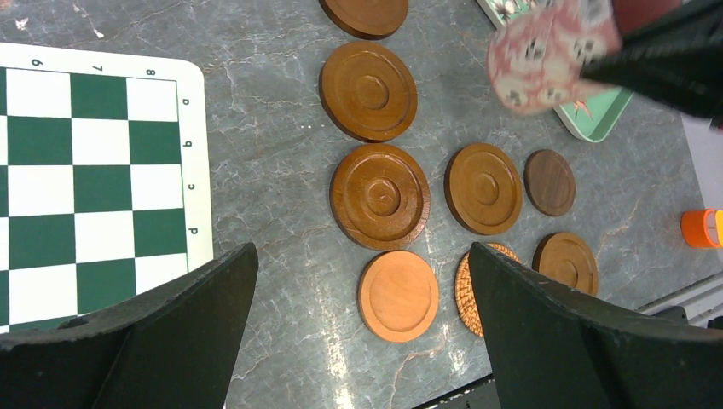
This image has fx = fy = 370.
- Does a 9 in forward stroke of the gripper carry the fingertips past the orange-brown coaster at <380, 187>? Answer yes or no.
= yes
- Please state whether the ringed wood coaster at <367, 89> is down or up from the orange-brown coaster at <380, 187> in the image frame.
= up
- Which way — left or right — should the gripper slide to line up with the orange-brown coaster at <380, 187>?
= right
